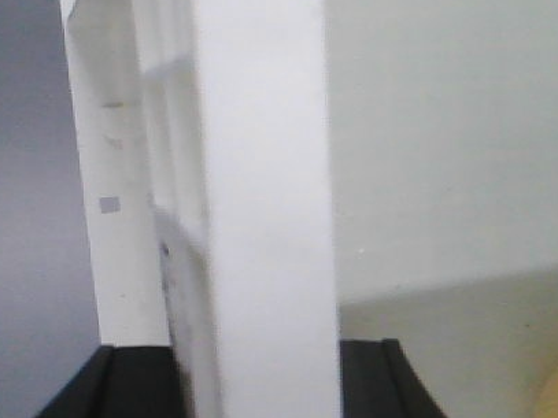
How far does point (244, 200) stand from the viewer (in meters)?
0.07

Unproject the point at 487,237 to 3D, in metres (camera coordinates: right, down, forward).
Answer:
(0.109, 0.015, 0.357)

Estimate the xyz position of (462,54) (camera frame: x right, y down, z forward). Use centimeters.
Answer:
(9.3, -7.9, 34.7)

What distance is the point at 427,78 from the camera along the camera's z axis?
342 mm

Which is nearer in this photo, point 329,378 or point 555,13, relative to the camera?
point 329,378

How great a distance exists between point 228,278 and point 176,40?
3.5 cm

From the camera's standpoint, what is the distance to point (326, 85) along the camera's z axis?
0.33 meters

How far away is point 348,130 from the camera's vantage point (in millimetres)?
332

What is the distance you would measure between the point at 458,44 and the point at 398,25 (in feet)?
0.11

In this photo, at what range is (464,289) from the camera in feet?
1.16

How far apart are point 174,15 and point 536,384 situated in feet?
1.11

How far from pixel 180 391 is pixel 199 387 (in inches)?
0.53

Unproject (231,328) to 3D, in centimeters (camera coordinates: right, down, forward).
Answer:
(-0.5, 1.2, 6.9)

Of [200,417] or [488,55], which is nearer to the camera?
[200,417]

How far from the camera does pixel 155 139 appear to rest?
0.411 ft

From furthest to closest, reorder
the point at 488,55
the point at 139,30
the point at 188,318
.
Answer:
the point at 488,55
the point at 139,30
the point at 188,318

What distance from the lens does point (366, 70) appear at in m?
0.33

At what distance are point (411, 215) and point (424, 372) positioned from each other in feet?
0.27

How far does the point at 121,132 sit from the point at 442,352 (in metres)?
0.20

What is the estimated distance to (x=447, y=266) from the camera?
0.35 meters

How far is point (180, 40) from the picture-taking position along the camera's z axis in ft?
0.27

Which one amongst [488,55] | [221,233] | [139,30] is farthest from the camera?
[488,55]

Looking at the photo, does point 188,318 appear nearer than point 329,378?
No
